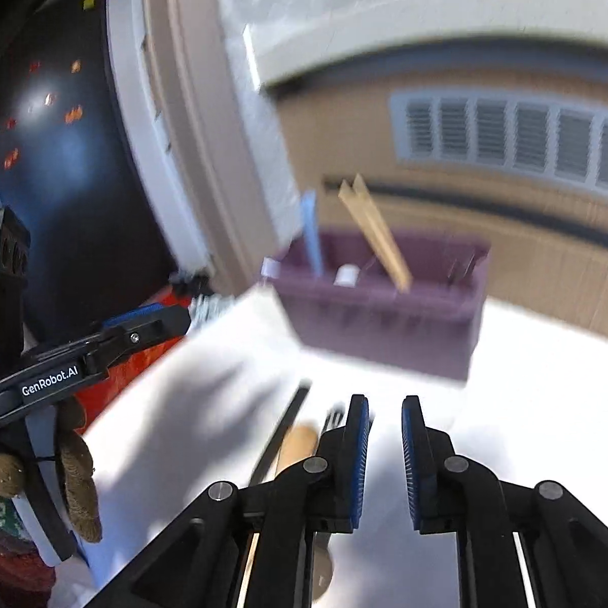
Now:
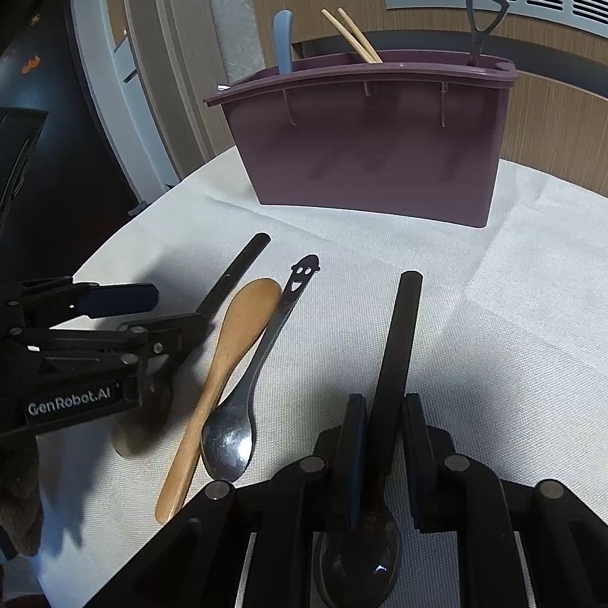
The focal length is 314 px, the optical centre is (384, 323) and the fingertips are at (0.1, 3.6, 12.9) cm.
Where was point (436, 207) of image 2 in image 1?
[430, 367]
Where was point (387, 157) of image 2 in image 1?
[393, 335]
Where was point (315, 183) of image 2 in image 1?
[342, 336]
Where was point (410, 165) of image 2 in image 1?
[410, 342]
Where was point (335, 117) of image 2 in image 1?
[356, 307]
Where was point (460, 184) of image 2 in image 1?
[444, 361]
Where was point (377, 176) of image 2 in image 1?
[386, 341]
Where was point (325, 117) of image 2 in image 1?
[348, 306]
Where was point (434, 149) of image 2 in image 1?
[425, 340]
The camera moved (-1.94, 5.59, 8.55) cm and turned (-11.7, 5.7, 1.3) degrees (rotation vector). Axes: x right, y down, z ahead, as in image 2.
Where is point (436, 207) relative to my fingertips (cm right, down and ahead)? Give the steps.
Same point in image 1: (430, 367)
Lens distortion: too large to triangulate
Estimated depth: about 18.7 cm
Right of the camera: about 3.3 cm
Down from the camera: about -7.3 cm
Offset = (right, down, depth) - fingertips = (3.3, -7.3, 18.7) - (0.1, 3.6, 12.9) = (3.2, -10.9, 5.8) cm
Between the fingers? no
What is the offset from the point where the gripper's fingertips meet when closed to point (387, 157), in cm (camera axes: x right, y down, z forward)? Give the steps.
Same point in image 1: (393, 335)
Lens distortion: too large to triangulate
Estimated depth: about 16.5 cm
Right of the camera: about 0.2 cm
Down from the camera: about -9.7 cm
Offset = (right, down, depth) - fingertips = (0.2, -9.7, 16.5) - (0.1, 3.6, 12.9) = (0.1, -13.3, 3.6) cm
Between the fingers? no
